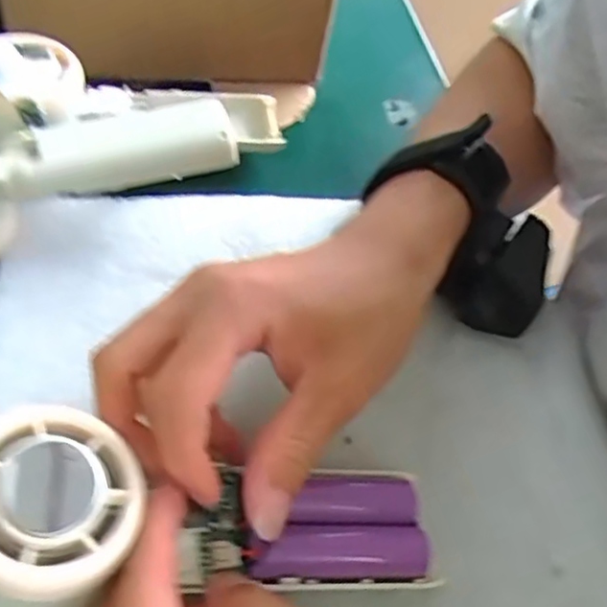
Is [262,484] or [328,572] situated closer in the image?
[262,484]

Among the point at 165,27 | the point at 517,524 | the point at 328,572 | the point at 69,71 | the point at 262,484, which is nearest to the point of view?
the point at 262,484

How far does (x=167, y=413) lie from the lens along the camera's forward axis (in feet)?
0.681

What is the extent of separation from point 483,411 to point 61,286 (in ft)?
0.639

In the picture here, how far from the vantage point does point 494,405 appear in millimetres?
309

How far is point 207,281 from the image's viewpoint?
0.235m

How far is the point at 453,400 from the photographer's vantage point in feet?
1.015

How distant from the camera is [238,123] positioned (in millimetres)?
401

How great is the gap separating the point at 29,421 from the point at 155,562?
0.058 meters

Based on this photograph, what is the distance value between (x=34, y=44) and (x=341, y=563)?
298mm

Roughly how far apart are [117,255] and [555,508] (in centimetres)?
21.8

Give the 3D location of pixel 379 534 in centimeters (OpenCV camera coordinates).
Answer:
(2.6, 8.2, 25.1)

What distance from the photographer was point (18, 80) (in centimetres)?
33.0

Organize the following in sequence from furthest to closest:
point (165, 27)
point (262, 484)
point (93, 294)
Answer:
point (165, 27)
point (93, 294)
point (262, 484)

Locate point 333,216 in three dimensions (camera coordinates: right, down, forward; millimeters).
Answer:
(14, -46, 375)

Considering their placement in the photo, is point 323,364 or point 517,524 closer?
point 323,364

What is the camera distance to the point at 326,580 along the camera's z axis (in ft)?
0.777

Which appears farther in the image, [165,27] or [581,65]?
[165,27]

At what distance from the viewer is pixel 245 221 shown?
1.175 feet

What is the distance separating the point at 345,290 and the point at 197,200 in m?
0.147

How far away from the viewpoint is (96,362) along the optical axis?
23.1 cm

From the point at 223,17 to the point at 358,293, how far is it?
0.801ft

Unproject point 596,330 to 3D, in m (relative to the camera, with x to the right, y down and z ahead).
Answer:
(0.131, 0.012, 0.333)
